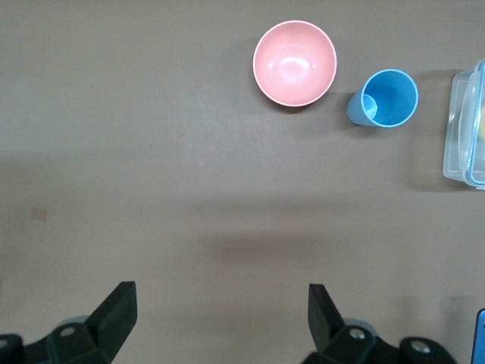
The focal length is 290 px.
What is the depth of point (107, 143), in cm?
54.2
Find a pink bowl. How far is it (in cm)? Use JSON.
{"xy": [294, 63], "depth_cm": 51.0}
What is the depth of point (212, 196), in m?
0.548
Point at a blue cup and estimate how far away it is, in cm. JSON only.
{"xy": [384, 98], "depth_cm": 49.6}
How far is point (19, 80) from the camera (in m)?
0.533
